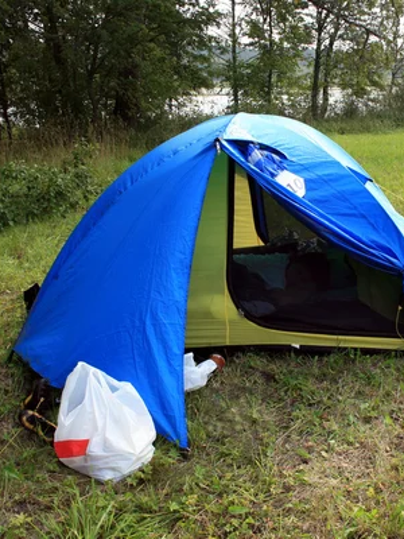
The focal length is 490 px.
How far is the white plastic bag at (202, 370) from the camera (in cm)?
256.8
